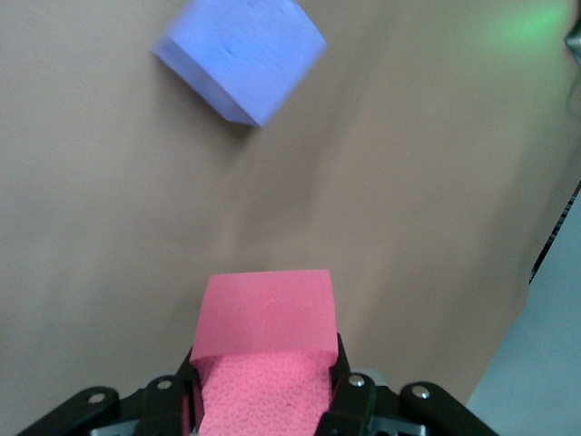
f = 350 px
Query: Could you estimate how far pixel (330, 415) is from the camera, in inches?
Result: ~3.6 inches
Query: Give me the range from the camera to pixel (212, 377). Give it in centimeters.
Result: ~12.6 centimeters
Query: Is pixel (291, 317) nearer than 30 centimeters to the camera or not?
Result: yep
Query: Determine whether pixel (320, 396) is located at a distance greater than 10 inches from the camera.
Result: nope
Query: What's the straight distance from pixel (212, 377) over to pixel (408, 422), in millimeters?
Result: ~67 millimeters
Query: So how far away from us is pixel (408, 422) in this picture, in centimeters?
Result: ~10.1 centimeters
